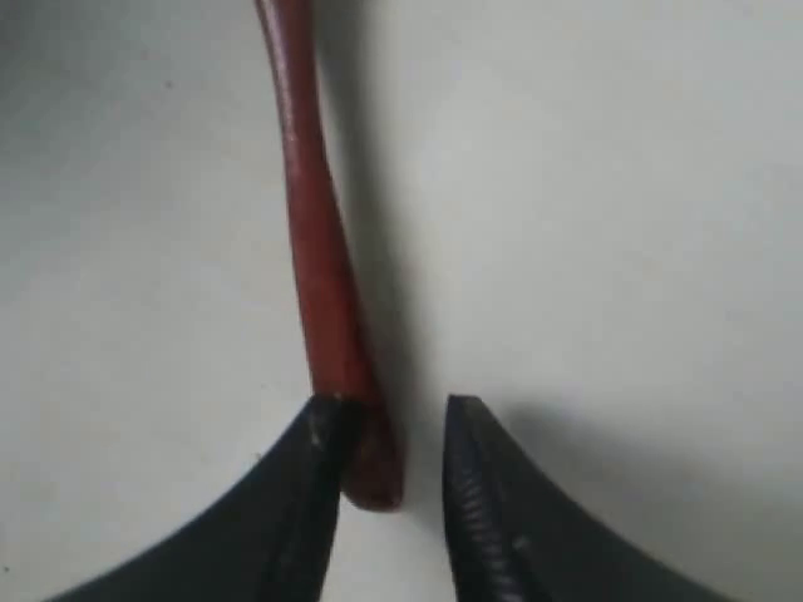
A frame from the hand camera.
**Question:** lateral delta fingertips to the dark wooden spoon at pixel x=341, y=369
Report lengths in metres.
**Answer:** left: 0.010

